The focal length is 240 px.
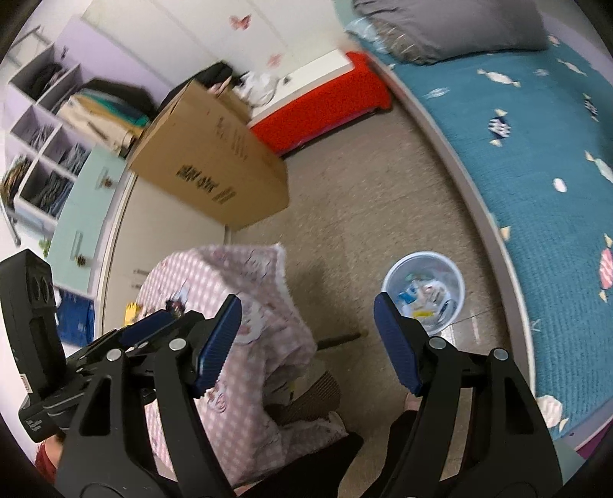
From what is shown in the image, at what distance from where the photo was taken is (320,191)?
4.218 feet

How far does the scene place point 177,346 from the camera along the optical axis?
0.223 feet

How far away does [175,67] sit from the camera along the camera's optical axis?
3.421ft

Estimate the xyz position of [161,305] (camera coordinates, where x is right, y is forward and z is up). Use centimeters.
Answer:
(-34.4, 46.1, -16.3)

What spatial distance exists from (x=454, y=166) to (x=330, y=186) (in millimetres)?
750

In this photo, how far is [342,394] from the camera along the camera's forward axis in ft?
2.68

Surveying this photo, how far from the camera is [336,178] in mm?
1261

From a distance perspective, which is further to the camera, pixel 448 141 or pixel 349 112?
pixel 349 112

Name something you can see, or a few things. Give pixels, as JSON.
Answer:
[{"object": "bed", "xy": [536, 153]}]

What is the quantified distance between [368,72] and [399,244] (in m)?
0.89

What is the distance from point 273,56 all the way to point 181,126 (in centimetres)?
83.1

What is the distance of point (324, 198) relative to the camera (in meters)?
1.25

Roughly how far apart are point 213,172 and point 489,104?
118.1 cm

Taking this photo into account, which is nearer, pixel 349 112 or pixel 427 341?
pixel 427 341

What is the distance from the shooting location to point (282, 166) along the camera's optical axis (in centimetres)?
145.6

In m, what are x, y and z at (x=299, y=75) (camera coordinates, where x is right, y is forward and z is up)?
(-0.048, 1.178, 0.961)

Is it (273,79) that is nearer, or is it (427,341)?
(427,341)

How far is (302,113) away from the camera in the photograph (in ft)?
3.92
